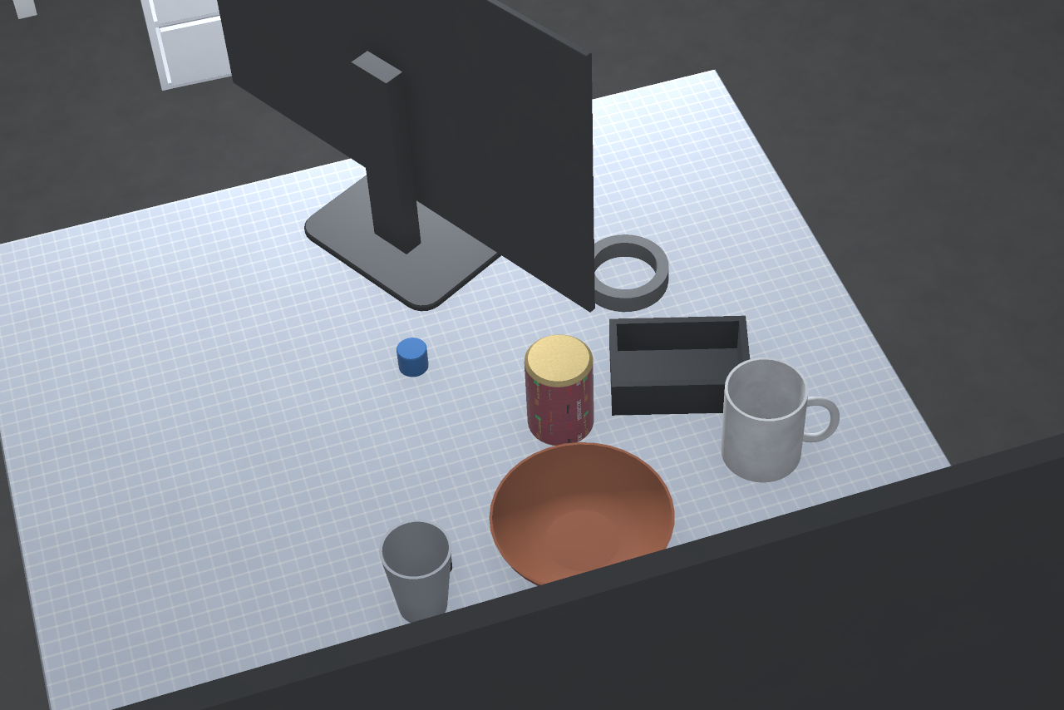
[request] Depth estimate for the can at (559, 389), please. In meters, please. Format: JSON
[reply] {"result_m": 2.1}
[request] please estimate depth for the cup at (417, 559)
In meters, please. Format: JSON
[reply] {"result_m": 2.0}
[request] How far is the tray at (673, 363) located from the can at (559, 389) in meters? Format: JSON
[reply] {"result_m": 0.2}
